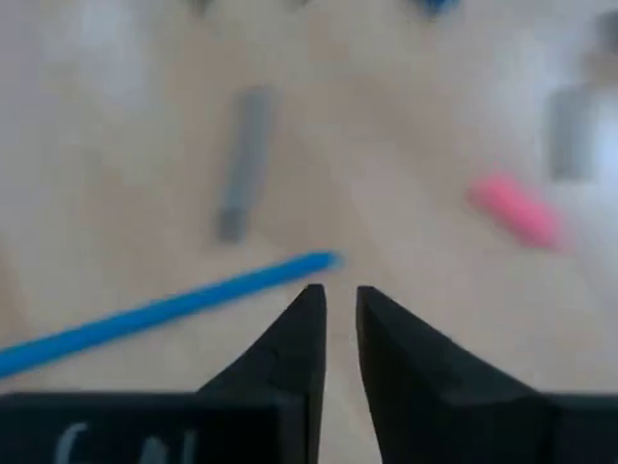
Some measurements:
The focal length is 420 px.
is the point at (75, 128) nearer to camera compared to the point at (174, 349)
No.
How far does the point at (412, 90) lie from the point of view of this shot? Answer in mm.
252
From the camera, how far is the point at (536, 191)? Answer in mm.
240
